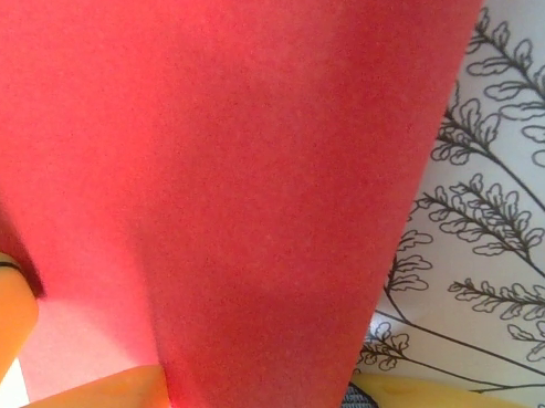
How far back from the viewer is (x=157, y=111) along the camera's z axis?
0.07 m

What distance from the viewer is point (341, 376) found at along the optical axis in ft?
0.27

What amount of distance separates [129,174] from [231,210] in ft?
0.07

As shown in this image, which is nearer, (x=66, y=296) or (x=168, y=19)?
(x=168, y=19)

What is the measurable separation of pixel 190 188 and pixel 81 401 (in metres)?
0.04

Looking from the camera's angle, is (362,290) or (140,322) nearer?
(362,290)

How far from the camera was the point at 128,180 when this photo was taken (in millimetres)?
78

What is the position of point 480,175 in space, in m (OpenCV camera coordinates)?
(0.029, -0.004, 0.062)

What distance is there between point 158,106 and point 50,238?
4.4 cm

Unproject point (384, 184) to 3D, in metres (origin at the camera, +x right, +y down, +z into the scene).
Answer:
(0.016, -0.003, 0.064)

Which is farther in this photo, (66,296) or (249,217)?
(66,296)

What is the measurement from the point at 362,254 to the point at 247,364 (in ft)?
0.11

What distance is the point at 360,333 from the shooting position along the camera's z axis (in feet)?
0.25

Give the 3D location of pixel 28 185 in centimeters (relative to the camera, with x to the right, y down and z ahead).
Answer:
(-5.0, -0.4, 8.6)

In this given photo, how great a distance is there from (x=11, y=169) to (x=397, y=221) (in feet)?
0.25

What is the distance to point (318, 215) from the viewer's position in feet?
0.22

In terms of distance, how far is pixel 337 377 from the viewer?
83mm

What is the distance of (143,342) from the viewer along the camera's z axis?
9.7cm

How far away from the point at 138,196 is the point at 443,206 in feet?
0.17

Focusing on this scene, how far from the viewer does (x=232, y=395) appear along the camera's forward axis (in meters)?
0.09

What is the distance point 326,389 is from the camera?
0.09 m
